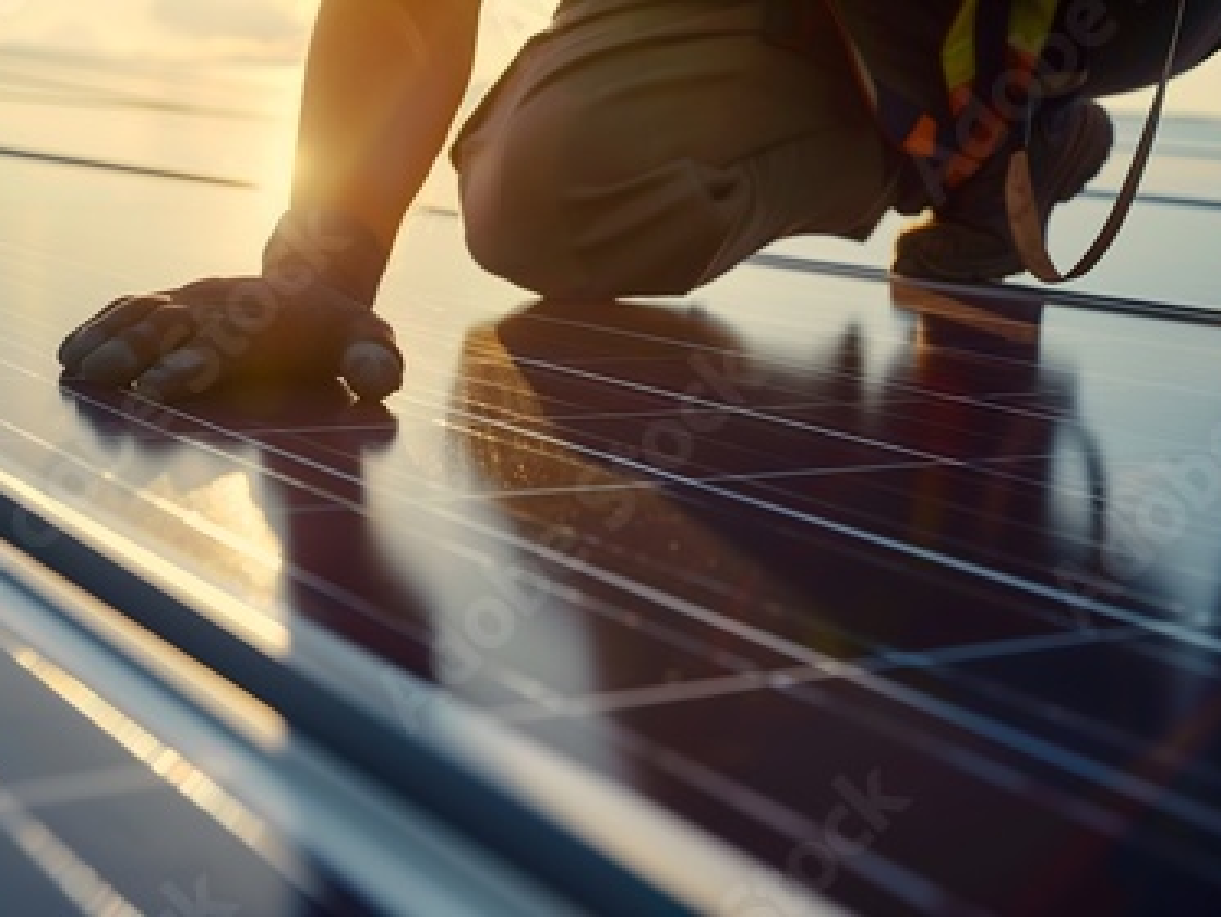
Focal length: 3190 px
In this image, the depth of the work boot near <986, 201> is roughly 218.4 centimetres.
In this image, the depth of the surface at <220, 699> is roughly 107.8 centimetres.
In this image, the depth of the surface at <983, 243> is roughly 221.5 centimetres.
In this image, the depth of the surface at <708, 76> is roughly 195.8 centimetres.
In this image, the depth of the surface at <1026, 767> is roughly 105.3 centimetres.
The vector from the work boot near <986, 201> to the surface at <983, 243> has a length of 4.1 centimetres.
